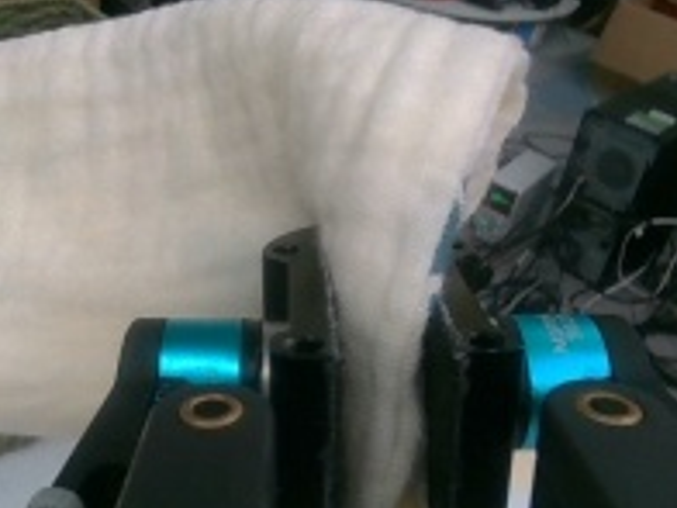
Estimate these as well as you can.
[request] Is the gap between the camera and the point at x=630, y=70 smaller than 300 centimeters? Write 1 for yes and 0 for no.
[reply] 1
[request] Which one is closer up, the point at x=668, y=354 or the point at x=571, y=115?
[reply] the point at x=668, y=354
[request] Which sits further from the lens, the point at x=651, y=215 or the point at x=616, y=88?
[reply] the point at x=616, y=88
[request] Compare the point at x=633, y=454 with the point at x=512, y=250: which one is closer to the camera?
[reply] the point at x=633, y=454
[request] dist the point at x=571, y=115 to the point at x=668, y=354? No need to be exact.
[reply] about 109 centimeters
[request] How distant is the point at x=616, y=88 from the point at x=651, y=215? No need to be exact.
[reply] about 116 centimeters
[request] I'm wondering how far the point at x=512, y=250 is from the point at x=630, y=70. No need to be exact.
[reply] about 108 centimeters
